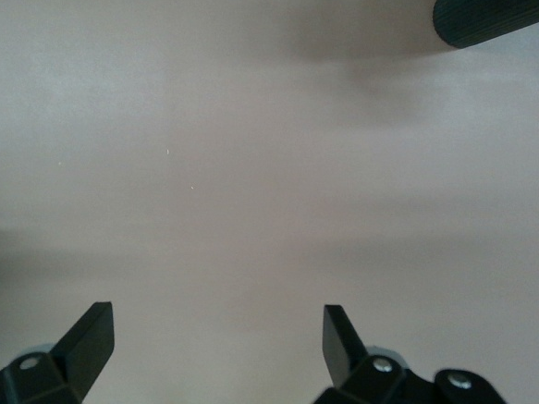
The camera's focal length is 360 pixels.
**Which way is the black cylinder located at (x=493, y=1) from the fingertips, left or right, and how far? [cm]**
right: 28.2

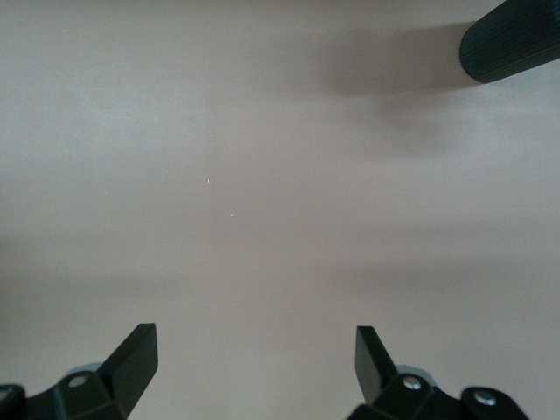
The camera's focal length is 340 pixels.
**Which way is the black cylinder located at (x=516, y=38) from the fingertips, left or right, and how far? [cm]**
right: 28.2

